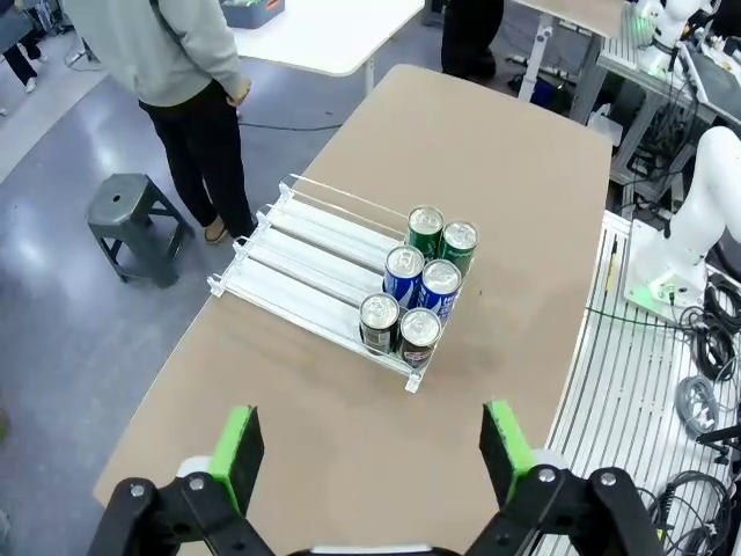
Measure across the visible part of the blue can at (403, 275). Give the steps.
Physical size ≈ 4.8 cm
Opposite edges: (386, 272), (421, 280)
Size in the image = √((421 − 386)² + (280 − 272)²) = 36 px
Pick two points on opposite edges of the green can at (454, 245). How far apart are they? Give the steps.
Physical size ≈ 4.9 cm
Opposite edges: (441, 241), (474, 251)
Size in the image = √((474 − 441)² + (251 − 241)²) = 34 px
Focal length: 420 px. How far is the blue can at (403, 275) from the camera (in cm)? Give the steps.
Depth = focal length × physical size ÷ size in the image = 420 × 4.8 ÷ 36 = 56.0 cm
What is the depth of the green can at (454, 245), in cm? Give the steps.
Depth = focal length × physical size ÷ size in the image = 420 × 4.9 ÷ 34 = 60.5 cm
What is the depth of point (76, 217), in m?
1.872
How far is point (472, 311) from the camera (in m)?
0.670
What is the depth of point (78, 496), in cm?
121.1
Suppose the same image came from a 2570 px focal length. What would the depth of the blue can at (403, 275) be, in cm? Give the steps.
Depth = focal length × physical size ÷ size in the image = 2570 × 4.8 ÷ 36 = 342.7 cm
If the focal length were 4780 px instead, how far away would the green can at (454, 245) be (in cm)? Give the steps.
Depth = focal length × physical size ÷ size in the image = 4780 × 4.9 ÷ 34 = 688.9 cm
